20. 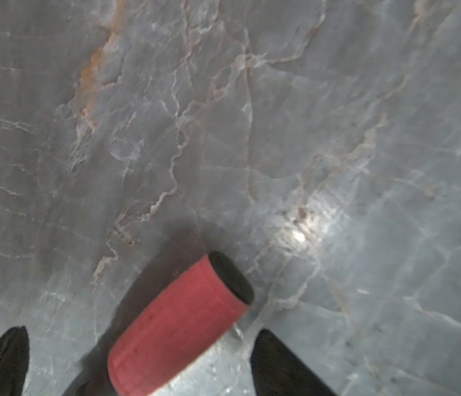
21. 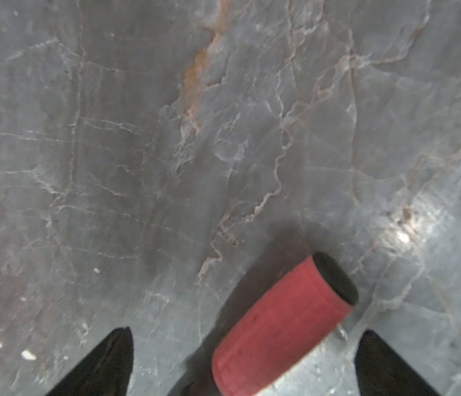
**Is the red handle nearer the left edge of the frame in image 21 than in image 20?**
No.

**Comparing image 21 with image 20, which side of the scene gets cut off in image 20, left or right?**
Left.

